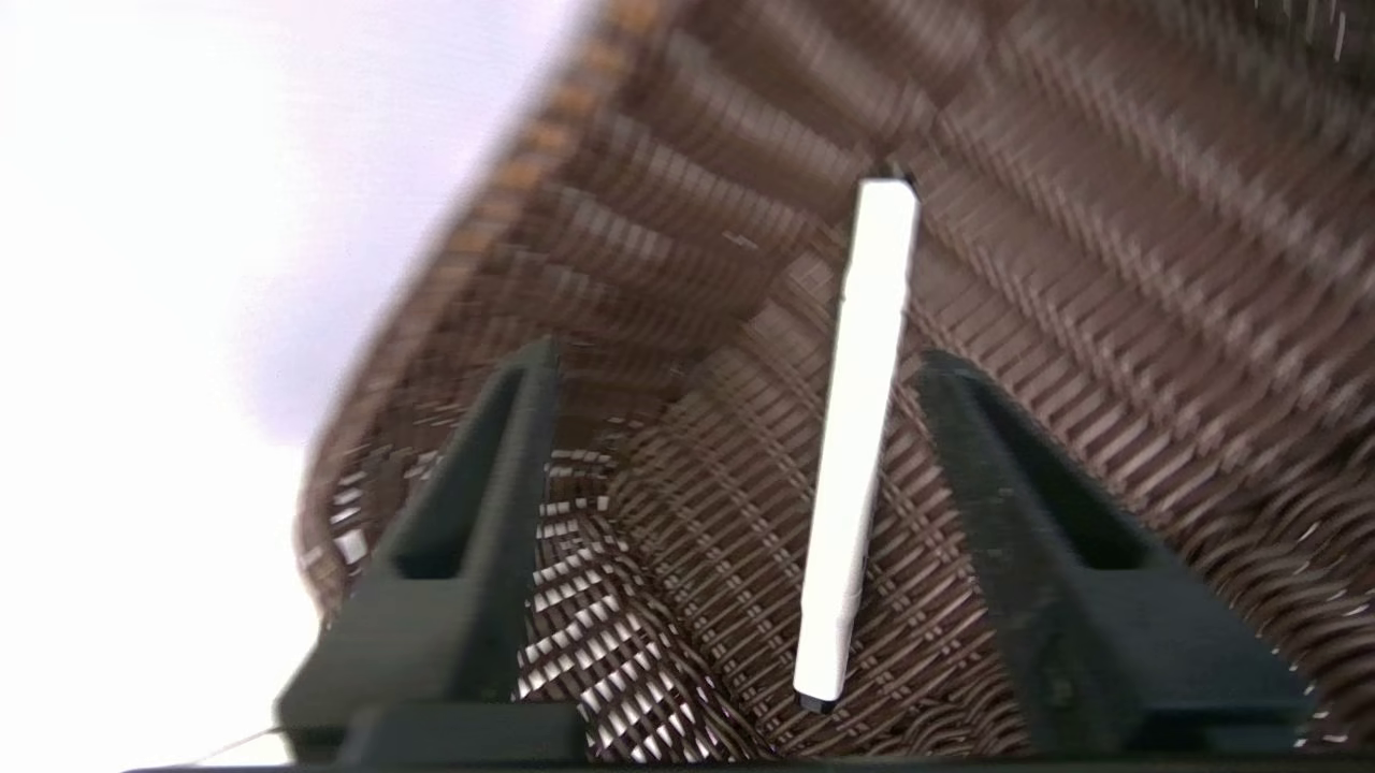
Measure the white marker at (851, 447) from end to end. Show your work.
Actual size ≈ 16.3 cm
Endpoints: (812, 710), (891, 179)
Apparent size = sqrt((891 - 812)^2 + (710 - 179)^2) = 537 px
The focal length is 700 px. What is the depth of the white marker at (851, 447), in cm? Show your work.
Depth = focal length * actual size / apparent size = 700 * 16.3 / 537 = 21.2 cm
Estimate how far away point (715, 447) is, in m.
0.24
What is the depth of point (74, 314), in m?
0.18
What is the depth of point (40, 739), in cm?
28.8
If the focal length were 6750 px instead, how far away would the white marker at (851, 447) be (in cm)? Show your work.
Depth = focal length * actual size / apparent size = 6750 * 16.3 / 537 = 204.9 cm
